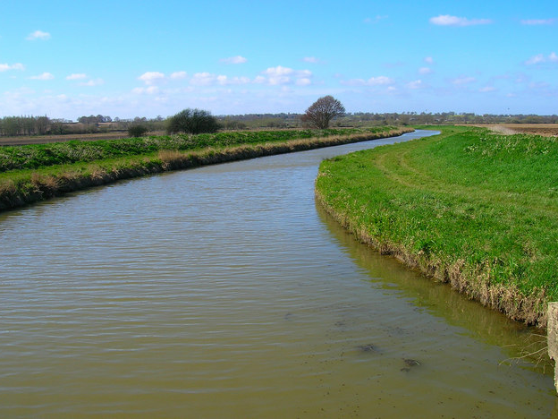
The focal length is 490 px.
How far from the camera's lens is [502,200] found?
1329cm

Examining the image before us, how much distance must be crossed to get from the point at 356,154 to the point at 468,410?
2945cm

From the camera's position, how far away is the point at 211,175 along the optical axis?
27.7 meters

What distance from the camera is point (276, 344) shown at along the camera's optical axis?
261 inches

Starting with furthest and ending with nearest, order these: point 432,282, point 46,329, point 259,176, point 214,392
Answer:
point 259,176 > point 432,282 > point 46,329 > point 214,392

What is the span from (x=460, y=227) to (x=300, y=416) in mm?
6168

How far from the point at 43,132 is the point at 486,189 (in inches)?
2106

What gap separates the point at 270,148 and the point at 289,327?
1506 inches

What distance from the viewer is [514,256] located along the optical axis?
25.7 ft

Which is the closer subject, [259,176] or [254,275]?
[254,275]

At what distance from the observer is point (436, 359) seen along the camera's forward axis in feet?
20.3

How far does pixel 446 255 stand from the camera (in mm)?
8802

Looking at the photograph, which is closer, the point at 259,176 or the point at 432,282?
the point at 432,282

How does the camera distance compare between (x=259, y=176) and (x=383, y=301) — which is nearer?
(x=383, y=301)

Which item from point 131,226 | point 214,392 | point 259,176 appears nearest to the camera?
point 214,392

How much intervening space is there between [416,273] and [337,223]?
4.94 metres

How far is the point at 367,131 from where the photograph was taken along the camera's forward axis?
76.8m

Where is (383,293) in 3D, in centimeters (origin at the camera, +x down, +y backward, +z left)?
(147, -863, -183)

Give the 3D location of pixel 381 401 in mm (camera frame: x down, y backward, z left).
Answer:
(2062, -5273, -1101)

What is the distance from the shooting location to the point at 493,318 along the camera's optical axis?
743cm

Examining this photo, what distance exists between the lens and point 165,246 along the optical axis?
1153 cm

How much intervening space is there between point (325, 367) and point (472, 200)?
871 centimetres

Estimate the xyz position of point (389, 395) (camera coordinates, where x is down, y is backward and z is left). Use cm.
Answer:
(204, -539, -121)
